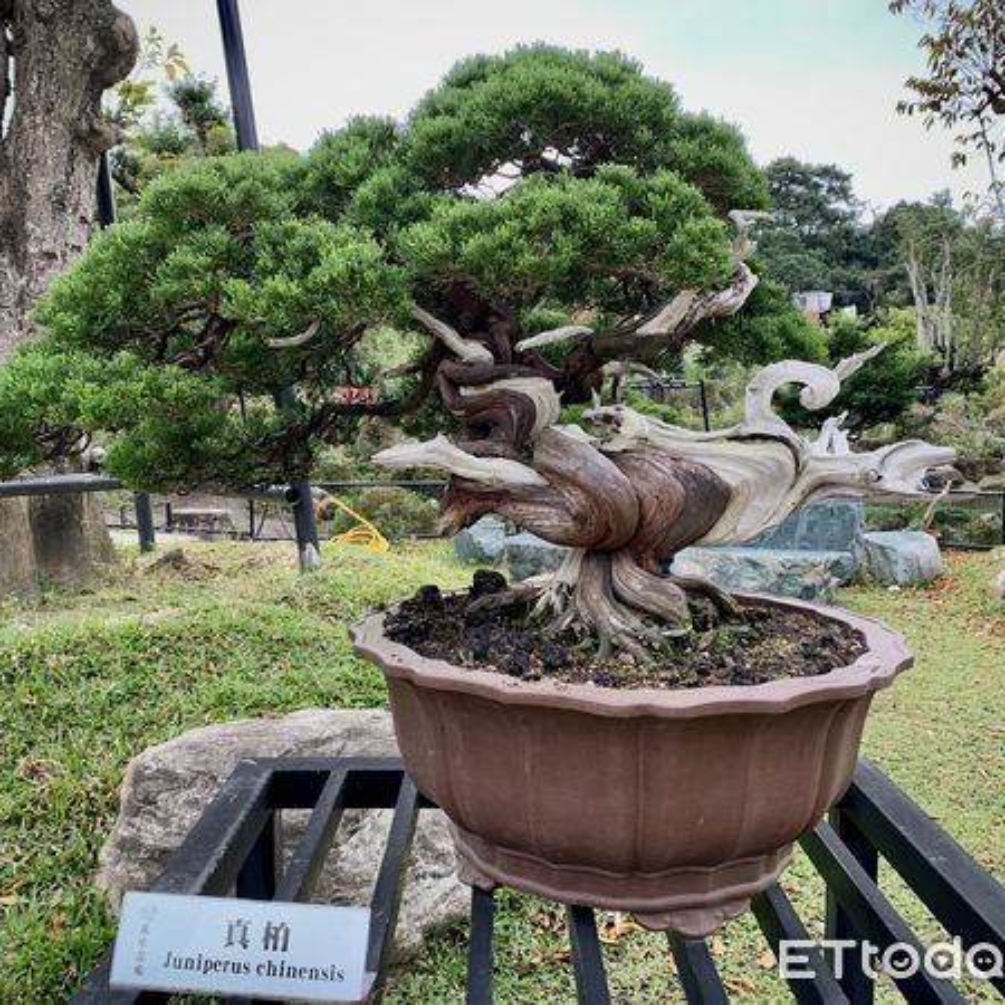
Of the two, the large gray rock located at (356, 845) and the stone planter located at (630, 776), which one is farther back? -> large gray rock
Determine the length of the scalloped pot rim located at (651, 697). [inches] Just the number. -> 16.4
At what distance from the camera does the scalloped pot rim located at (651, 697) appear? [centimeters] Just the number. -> 75.7
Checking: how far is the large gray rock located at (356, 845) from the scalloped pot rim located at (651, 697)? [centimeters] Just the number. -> 82.5
